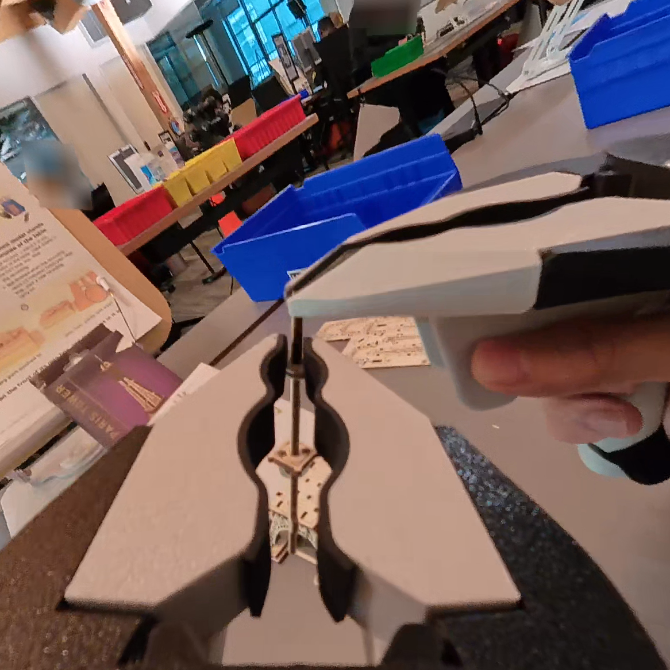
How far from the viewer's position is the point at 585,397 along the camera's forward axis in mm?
162

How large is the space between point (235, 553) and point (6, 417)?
454 mm

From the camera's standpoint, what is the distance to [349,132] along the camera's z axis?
5209 millimetres

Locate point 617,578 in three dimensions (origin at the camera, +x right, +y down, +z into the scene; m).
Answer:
(0.130, 0.115, 0.215)

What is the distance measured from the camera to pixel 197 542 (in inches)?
2.64

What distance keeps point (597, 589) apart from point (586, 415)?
0.351ft

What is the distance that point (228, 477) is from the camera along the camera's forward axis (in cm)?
8.0

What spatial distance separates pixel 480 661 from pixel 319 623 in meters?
0.233

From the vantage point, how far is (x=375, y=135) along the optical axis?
348.4 centimetres

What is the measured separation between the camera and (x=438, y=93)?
354.8 centimetres

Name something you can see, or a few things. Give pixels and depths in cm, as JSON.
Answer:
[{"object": "small square wooden collar", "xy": [292, 461], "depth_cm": 22.4}, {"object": "flat wooden parts sheet", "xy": [372, 341], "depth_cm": 48.1}, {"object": "grey table", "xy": [640, 583], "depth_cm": 21.0}]

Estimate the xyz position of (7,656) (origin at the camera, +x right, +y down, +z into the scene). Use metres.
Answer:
(-0.041, 0.040, 0.050)

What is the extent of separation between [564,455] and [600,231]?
20.3 cm

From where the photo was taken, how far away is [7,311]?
1.463ft

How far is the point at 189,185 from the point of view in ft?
6.432
